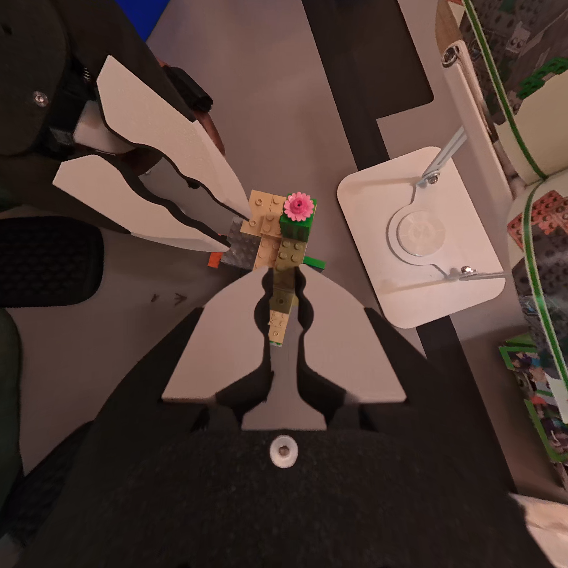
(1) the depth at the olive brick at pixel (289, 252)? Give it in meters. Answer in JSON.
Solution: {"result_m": 0.153}
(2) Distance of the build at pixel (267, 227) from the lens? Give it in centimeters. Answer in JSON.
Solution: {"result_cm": 15.8}
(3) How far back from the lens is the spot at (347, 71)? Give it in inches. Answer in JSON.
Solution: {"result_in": 14.0}
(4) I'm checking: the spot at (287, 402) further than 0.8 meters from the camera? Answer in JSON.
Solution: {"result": false}
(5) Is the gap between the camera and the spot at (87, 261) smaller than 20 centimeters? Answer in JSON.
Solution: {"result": false}
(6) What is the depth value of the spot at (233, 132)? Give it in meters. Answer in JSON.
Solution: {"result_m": 0.355}
